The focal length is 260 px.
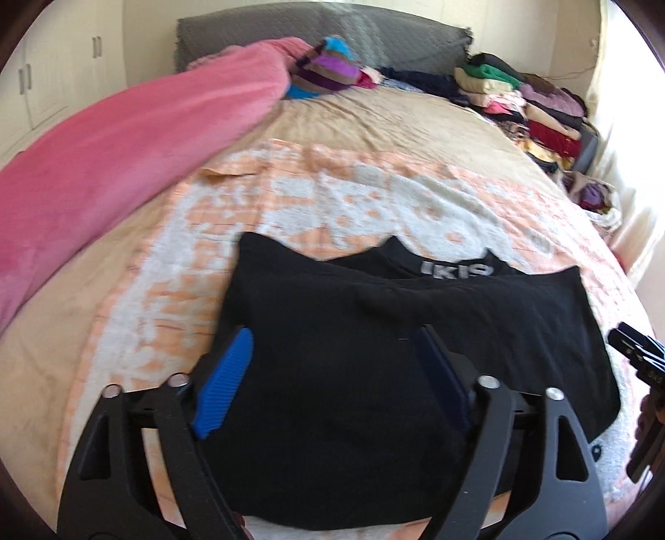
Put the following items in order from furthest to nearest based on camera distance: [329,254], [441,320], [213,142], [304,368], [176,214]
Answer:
1. [213,142]
2. [176,214]
3. [329,254]
4. [441,320]
5. [304,368]

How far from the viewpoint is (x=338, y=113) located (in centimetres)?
67.4

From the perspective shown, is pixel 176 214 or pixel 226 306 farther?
pixel 176 214

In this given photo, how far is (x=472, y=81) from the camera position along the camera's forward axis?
112.2 cm

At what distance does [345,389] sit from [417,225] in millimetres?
234

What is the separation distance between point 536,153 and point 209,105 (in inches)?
66.60

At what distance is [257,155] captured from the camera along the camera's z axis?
1.330ft

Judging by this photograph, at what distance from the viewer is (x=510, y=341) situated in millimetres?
173

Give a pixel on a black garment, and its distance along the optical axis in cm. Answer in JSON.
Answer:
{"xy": [353, 299], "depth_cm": 19.0}

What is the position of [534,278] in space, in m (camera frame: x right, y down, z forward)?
(0.246, 0.017, 0.239)

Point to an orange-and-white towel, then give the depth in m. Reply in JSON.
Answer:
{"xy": [333, 200], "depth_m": 0.335}

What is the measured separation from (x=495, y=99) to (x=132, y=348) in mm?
1756

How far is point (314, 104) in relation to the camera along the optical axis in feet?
2.46

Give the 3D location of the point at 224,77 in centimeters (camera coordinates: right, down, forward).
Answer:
(-25.0, -43.9, 44.2)

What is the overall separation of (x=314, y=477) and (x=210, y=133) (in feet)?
1.72

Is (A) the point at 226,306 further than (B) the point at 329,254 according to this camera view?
No

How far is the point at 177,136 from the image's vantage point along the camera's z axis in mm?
343

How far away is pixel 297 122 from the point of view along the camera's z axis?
1.904ft

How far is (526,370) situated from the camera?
0.517ft
